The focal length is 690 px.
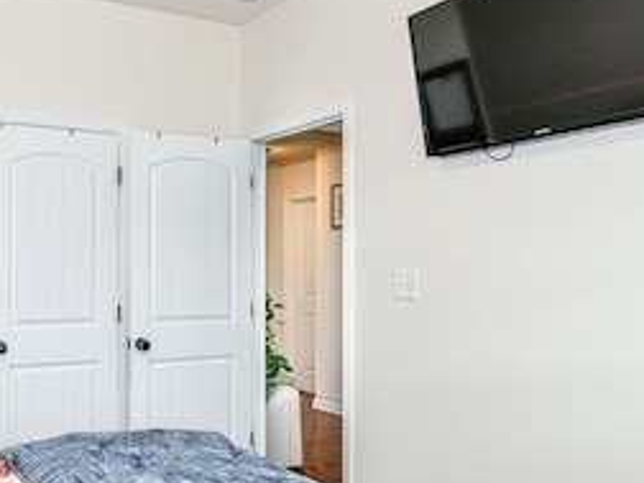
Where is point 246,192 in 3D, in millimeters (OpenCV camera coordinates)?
(-466, -279, 3997)

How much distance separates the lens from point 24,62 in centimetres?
327

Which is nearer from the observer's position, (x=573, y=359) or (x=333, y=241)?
(x=573, y=359)

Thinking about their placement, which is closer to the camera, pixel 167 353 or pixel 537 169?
pixel 537 169

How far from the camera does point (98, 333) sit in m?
3.42

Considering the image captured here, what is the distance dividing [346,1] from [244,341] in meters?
1.87

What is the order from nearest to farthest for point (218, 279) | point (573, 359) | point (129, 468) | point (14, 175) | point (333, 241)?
point (129, 468) → point (573, 359) → point (14, 175) → point (218, 279) → point (333, 241)

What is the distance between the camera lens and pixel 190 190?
3758mm

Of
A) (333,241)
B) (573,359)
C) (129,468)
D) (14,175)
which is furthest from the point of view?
(333,241)

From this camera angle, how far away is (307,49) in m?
3.63

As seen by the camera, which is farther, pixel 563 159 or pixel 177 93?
pixel 177 93

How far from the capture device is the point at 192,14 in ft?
12.7

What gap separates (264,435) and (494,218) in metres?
2.01

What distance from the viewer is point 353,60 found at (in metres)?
3.37

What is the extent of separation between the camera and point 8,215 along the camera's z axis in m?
3.14

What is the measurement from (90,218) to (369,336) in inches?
59.3

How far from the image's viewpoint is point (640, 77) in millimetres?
2266

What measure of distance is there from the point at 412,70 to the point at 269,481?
6.18ft

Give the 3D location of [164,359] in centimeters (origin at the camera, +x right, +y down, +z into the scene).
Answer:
(-86, 64, 360)

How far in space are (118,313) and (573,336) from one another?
2.11 m

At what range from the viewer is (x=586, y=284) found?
2517 millimetres

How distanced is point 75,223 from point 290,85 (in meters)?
1.35

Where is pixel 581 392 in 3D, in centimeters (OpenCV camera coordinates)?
(79, 49, 251)
